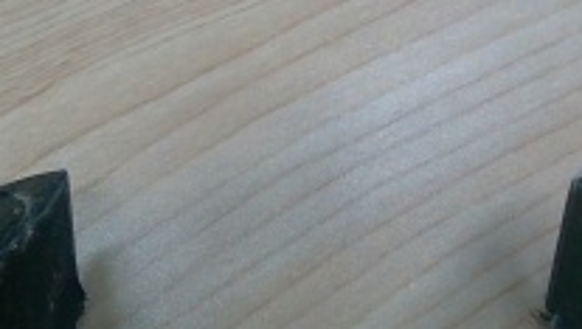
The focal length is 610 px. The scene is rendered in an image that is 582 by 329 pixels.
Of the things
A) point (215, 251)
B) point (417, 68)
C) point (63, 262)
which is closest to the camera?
point (63, 262)

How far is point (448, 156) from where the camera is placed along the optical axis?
4.55 inches

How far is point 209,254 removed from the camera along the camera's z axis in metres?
0.103

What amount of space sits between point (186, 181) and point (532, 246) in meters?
0.062

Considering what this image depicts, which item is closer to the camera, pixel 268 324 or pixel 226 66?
pixel 268 324

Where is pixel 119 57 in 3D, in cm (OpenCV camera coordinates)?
(-3.5, -2.2, 12.2)

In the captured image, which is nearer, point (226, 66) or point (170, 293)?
point (170, 293)

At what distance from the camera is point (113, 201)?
10.7 centimetres

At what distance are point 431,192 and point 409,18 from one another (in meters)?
0.041

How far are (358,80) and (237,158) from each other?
30 millimetres

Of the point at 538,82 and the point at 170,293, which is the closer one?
the point at 170,293

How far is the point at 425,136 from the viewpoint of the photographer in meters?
0.117

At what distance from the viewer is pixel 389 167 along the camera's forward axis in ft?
0.372

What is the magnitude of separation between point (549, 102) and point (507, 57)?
0.013 metres

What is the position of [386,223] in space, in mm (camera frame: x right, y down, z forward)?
(17, 10, 108)

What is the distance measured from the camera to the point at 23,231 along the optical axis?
71mm

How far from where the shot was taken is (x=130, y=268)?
0.331 ft

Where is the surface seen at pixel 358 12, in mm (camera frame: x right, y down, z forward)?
(14, -32, 132)

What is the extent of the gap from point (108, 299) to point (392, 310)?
0.154 ft

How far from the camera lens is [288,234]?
4.16 inches

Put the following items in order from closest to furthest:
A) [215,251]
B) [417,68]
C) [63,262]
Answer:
[63,262]
[215,251]
[417,68]

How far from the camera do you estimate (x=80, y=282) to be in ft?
0.326

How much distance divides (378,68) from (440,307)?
0.162ft
